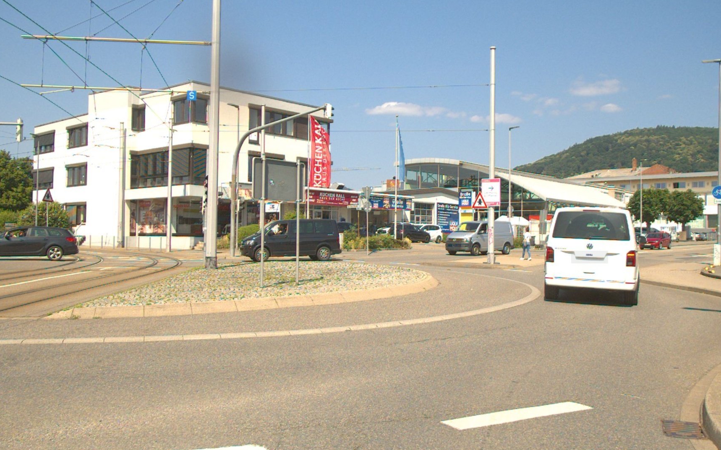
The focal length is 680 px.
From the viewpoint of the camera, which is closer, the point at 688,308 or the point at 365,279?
the point at 688,308

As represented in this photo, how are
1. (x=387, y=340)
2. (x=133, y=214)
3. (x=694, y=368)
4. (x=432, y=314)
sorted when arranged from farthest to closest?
(x=133, y=214)
(x=432, y=314)
(x=387, y=340)
(x=694, y=368)

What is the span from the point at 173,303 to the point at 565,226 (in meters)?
7.94

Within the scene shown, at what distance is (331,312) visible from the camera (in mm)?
11463

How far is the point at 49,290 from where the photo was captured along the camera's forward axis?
1622 cm

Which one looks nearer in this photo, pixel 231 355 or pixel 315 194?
pixel 231 355

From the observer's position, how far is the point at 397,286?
577 inches

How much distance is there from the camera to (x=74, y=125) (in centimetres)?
6324

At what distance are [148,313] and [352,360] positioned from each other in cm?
490

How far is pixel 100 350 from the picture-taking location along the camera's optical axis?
26.9ft

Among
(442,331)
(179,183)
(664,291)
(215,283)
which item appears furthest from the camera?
(179,183)

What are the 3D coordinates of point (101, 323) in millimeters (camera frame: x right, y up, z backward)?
(-3921, -1427, -10240)

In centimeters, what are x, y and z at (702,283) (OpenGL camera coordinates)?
(961, -157, -1916)

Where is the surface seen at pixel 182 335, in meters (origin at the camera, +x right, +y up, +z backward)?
(-2.39, -1.41, -9.09)

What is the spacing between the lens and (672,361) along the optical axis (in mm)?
7971

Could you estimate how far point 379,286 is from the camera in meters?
14.5

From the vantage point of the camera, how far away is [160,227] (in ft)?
167

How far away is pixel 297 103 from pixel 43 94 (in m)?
34.3

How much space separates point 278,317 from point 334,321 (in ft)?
3.41

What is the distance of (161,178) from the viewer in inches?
2118

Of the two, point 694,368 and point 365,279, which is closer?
point 694,368

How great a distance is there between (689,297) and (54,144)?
6304 cm

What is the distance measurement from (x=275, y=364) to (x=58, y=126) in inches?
2575
